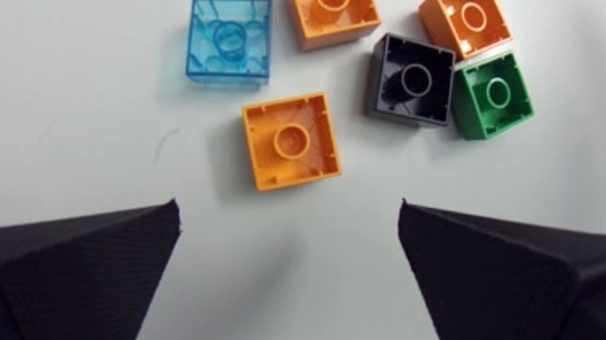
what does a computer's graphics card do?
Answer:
it renders the images and video that get shown on the screen.
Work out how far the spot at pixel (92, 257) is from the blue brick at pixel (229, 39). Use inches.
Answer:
3.8
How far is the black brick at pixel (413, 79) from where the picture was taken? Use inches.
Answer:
5.7
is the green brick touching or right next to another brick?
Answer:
yes, it is
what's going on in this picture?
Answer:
a gripper with two dark jaws is over a pale surface where several colourful plastic bricks lie with their hollow undersides facing up.
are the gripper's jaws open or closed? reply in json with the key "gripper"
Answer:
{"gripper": "open"}
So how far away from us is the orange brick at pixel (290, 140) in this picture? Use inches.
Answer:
5.4
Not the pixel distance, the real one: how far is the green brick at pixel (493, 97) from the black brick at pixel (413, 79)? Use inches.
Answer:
1.6
